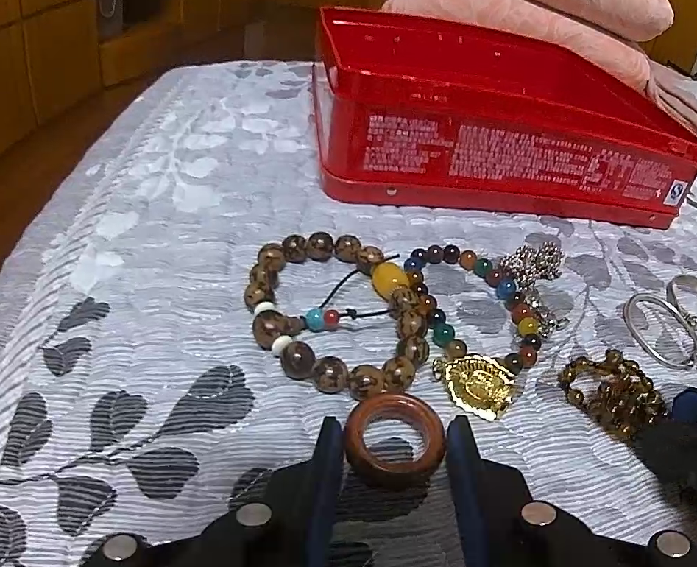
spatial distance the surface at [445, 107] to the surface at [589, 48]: 892 mm
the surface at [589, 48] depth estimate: 801 mm
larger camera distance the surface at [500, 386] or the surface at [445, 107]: the surface at [445, 107]
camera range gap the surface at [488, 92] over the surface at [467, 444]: 89 mm
